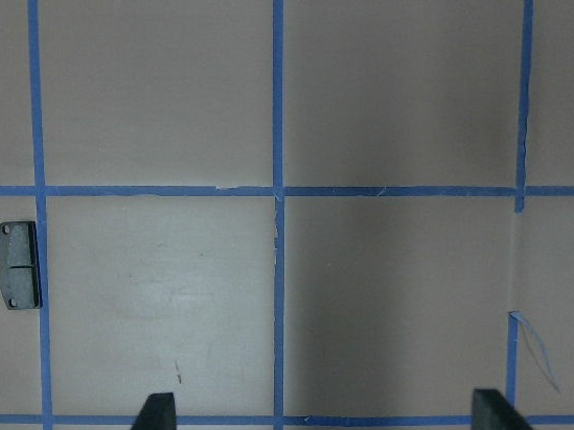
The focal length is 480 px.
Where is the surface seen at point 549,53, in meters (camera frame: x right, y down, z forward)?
(0.258, -0.159, 0.482)

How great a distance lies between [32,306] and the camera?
0.484 meters

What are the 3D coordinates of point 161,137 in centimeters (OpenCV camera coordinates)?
(-12.5, -7.8, 48.5)

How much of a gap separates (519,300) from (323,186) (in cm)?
23.2

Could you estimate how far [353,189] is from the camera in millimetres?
489

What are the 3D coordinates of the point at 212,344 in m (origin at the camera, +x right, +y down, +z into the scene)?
(-0.077, 0.135, 0.497)

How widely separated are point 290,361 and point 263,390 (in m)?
0.041

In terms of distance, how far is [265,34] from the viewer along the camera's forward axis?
0.480m

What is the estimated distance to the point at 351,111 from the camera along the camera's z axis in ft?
1.589

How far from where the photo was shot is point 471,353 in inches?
19.61

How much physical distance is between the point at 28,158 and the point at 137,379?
9.89 inches

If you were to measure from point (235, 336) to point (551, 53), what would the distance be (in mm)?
423

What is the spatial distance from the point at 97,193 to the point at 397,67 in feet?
1.064

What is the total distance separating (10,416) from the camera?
0.500 metres

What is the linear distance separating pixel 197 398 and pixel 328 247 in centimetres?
20.9

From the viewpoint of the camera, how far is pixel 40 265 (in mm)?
491

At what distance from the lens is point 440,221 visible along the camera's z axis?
491 millimetres

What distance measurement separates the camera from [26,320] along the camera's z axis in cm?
49.4
